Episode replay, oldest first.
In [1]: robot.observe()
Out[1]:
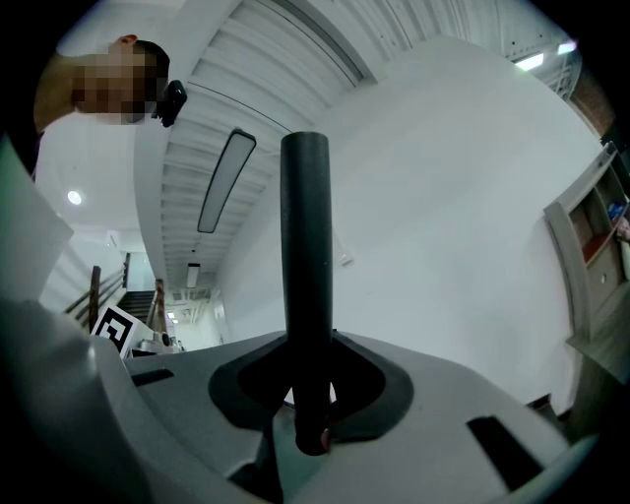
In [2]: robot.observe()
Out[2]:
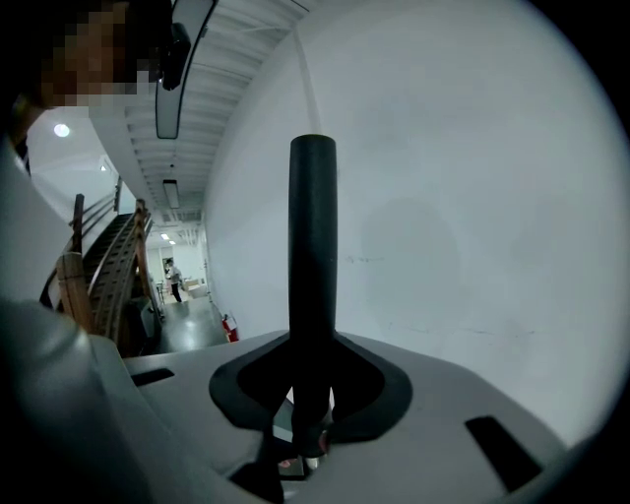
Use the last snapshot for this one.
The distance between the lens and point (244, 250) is 0.89 m.
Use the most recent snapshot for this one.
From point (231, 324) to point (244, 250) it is 1.16 m.
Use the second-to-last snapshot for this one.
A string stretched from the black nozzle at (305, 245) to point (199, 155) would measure 1.69 m.
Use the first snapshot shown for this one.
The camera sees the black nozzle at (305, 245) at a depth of 0.08 m.
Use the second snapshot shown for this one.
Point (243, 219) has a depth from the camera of 0.85 m.
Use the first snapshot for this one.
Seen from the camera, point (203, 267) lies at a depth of 2.65 m.
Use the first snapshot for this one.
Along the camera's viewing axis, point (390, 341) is 0.73 m out.
